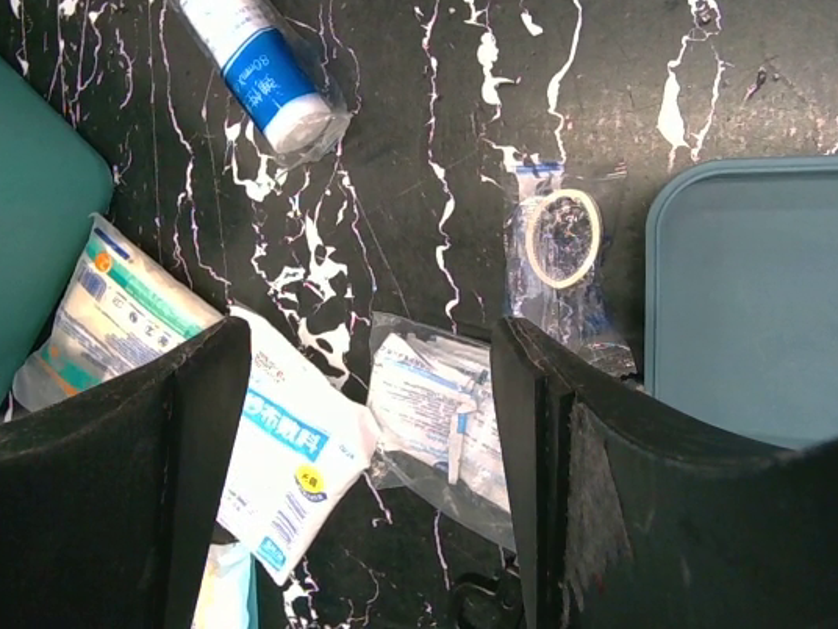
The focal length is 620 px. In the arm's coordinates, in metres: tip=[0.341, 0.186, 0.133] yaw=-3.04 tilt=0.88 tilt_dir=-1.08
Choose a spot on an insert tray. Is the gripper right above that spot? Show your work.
Insert tray: pixel (769, 301)
Spot straight below the gripper: (492, 277)
Error right in the picture ≈ 0.101 m
Error up in the picture ≈ -0.003 m
Picture right, in the arm's axes = (cos(yaw), sin(yaw)) = (cos(-3.04), sin(-3.04)) = (-0.995, -0.101)
Picture up, in the arm's axes = (-sin(yaw), cos(yaw)) = (0.101, -0.995)
Move = error right * picture right + error up * picture up = 0.101 * (-0.995, -0.101) + (-0.003) * (0.101, -0.995) = (-0.101, -0.007) m
New position = tip + move = (0.341, 0.186) + (-0.101, -0.007) = (0.240, 0.179) m
Distance to move = sqrt((-0.101)^2 + (-0.007)^2) = 0.101 m
Lined up (within 0.02 m)? 0.101 >= 0.02, so no
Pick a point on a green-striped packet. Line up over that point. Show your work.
Green-striped packet: pixel (113, 316)
Spot straight below the gripper: (492, 277)
Error right in the picture ≈ -0.186 m
Error up in the picture ≈ -0.026 m
Picture right, in the arm's axes = (cos(yaw), sin(yaw)) = (cos(-3.04), sin(-3.04)) = (-0.995, -0.101)
Picture up, in the arm's axes = (-sin(yaw), cos(yaw)) = (0.101, -0.995)
Move = error right * picture right + error up * picture up = -0.186 * (-0.995, -0.101) + (-0.026) * (0.101, -0.995) = (0.182, 0.045) m
New position = tip + move = (0.341, 0.186) + (0.182, 0.045) = (0.523, 0.231) m
Distance to move = sqrt(0.182^2 + 0.045^2) = 0.187 m
Lined up before moving (within 0.02 m)? 0.187 >= 0.02, so no
